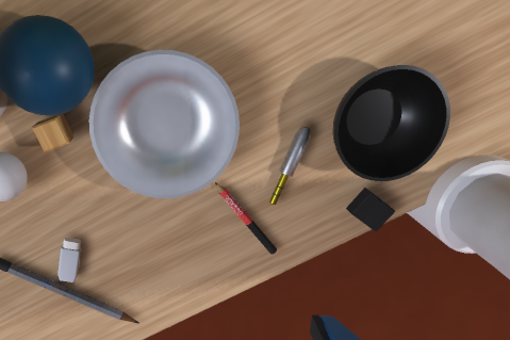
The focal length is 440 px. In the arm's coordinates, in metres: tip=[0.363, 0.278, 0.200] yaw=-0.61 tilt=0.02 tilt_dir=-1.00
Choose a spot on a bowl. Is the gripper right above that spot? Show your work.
Bowl: at (164, 124)
Going straight down, the gripper lands at: (160, 125)
Error right in the picture ≈ 0.004 m
Error up in the picture ≈ 0.001 m
Picture right, in the arm's axes = (cos(yaw), sin(yaw)) = (cos(-0.61), sin(-0.61)) = (0.820, -0.573)
Picture up, in the arm's axes = (-sin(yaw), cos(yaw)) = (0.573, 0.820)
Move = error right × picture right + error up × picture up = 0.004 × (0.820, -0.573) + 0.001 × (0.573, 0.820) = (0.004, -0.001) m
Goal = tip + move = (0.363, 0.278) + (0.004, -0.001) = (0.367, 0.277) m
Distance to move = √(0.004² + (-0.001)²) = 0.004 m
Lined up (within 0.02 m)? 0.004 < 0.02, so yes
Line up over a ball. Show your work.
Ball: at (44, 65)
Going straight down, the gripper lands at: (160, 125)
Error right in the picture ≈ -0.070 m
Error up in the picture ≈ 0.052 m
Picture right, in the arm's axes = (cos(yaw), sin(yaw)) = (cos(-0.61), sin(-0.61)) = (0.820, -0.573)
Picture up, in the arm's axes = (-sin(yaw), cos(yaw)) = (0.573, 0.820)
Move = error right × picture right + error up × picture up = -0.070 × (0.820, -0.573) + 0.052 × (0.573, 0.820) = (-0.028, 0.083) m
Goal = tip + move = (0.363, 0.278) + (-0.028, 0.083) = (0.335, 0.361) m
Distance to move = √((-0.028)² + 0.083²) = 0.088 m
Already lined up (within 0.02 m)? 0.088 ≥ 0.02, so no
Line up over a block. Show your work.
Block: at (52, 132)
Going straight down, the gripper lands at: (160, 125)
Error right in the picture ≈ -0.082 m
Error up in the picture ≈ -0.001 m
Picture right, in the arm's axes = (cos(yaw), sin(yaw)) = (cos(-0.61), sin(-0.61)) = (0.820, -0.573)
Picture up, in the arm's axes = (-sin(yaw), cos(yaw)) = (0.573, 0.820)
Move = error right × picture right + error up × picture up = -0.082 × (0.820, -0.573) + (-0.001) × (0.573, 0.820) = (-0.068, 0.046) m
Goal = tip + move = (0.363, 0.278) + (-0.068, 0.046) = (0.295, 0.324) m
Distance to move = √((-0.068)² + 0.046²) = 0.082 m
Already lined up (within 0.02 m)? 0.082 ≥ 0.02, so no
